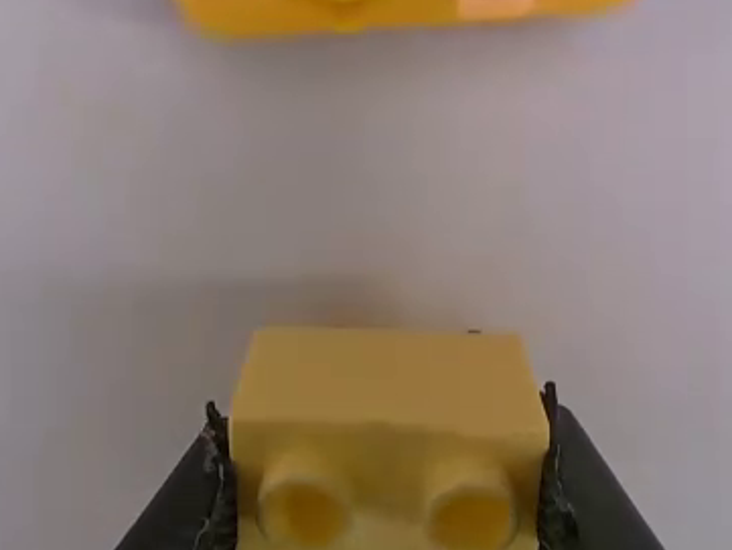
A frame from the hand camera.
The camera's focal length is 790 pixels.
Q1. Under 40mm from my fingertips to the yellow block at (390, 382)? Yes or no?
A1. Yes.

